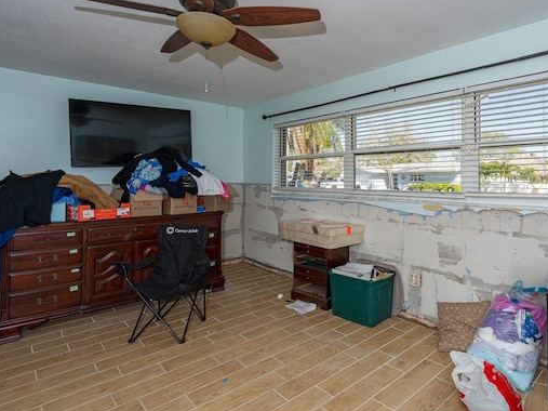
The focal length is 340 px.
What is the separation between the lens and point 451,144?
2938 mm

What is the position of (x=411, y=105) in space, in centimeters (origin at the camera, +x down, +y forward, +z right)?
(-97, 321, 133)

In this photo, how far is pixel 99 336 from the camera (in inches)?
118

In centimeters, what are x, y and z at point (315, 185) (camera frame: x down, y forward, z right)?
(-26, 443, 55)

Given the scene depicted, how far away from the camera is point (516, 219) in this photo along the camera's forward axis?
252cm

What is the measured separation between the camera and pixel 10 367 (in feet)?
8.43

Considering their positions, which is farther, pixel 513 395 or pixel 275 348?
pixel 275 348

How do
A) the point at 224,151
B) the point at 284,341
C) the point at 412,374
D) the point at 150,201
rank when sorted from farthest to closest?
the point at 224,151 → the point at 150,201 → the point at 284,341 → the point at 412,374

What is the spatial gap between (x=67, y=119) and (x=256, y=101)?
238cm

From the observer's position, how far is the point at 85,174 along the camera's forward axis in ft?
13.8

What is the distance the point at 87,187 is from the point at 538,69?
398 centimetres

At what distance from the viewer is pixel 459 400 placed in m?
2.05

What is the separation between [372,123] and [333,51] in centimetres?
94

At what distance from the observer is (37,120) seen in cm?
389

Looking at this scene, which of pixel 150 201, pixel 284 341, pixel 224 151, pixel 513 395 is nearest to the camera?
pixel 513 395

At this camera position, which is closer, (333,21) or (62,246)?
(333,21)

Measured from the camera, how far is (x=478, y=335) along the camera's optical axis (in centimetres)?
238

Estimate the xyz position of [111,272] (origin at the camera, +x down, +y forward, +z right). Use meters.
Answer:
(0.65, 3.45, -1.59)

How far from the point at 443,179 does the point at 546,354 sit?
1.55 metres

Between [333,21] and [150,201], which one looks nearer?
[333,21]

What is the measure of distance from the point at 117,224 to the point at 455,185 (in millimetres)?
3249

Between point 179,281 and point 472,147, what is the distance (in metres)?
2.74

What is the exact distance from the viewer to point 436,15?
235cm
